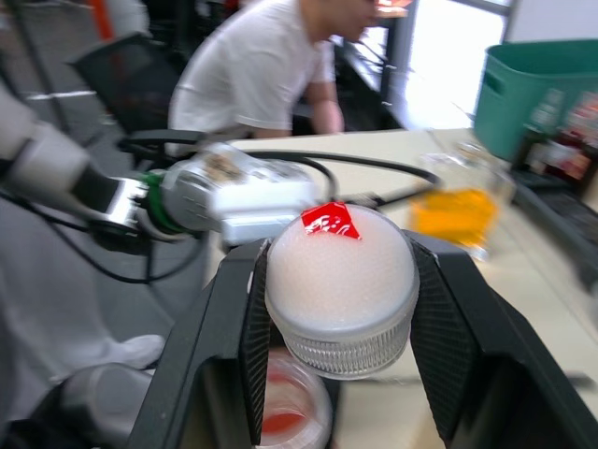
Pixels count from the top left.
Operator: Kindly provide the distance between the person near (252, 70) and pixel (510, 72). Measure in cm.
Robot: Straight line: 53.4 centimetres.
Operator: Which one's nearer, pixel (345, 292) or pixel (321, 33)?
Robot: Pixel (345, 292) is in front.
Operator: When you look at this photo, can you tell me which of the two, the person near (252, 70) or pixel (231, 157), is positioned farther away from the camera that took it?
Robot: Probably the person near (252, 70).
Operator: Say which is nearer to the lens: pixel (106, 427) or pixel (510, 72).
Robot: That's pixel (106, 427).
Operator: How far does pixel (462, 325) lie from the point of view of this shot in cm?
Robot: I'd estimate 6.2 centimetres.
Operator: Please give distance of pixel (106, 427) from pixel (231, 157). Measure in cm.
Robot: 30.0 centimetres
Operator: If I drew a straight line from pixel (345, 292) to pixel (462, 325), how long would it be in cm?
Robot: About 2.4 centimetres apart.
